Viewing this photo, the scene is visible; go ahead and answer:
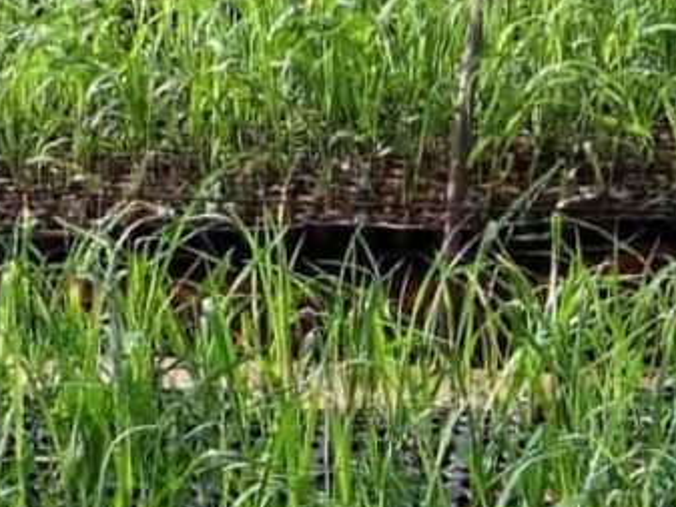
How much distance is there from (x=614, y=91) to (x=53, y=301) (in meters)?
1.03

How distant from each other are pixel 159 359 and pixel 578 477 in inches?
18.6

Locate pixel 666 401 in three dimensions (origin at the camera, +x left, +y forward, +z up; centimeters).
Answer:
(-31, 261, -14)

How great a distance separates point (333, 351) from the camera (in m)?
2.63

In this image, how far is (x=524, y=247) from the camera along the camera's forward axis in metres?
3.38

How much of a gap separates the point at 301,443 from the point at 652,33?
130 centimetres

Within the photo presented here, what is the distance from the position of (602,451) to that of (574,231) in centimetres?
109

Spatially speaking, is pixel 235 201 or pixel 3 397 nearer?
pixel 3 397

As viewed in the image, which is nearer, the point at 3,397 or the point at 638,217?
the point at 3,397

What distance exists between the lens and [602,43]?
363 centimetres

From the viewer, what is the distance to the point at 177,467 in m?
2.47

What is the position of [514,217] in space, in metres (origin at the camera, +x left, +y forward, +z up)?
(-0.21, 3.32, 0.04)

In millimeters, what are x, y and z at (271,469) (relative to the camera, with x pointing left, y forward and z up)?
(57, 2365, -185)

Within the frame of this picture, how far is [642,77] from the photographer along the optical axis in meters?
3.51

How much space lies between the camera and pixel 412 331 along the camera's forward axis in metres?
2.57

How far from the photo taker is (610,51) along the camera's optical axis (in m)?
3.55

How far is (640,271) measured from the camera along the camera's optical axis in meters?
3.39

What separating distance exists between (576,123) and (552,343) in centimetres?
97

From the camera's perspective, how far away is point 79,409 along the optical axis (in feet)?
8.04

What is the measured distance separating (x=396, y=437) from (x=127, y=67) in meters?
1.10

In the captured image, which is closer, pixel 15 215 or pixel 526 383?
pixel 526 383
